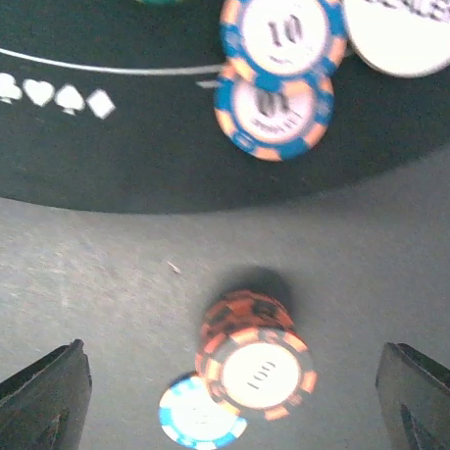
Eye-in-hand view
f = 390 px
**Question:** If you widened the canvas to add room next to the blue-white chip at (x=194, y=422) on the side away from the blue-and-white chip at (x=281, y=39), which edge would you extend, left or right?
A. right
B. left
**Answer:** B. left

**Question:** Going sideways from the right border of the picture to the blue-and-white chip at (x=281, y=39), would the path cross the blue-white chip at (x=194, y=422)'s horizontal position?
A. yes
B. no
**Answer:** B. no

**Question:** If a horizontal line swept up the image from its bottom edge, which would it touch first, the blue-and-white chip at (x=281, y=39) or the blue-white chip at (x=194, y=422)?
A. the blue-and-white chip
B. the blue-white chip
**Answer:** B. the blue-white chip

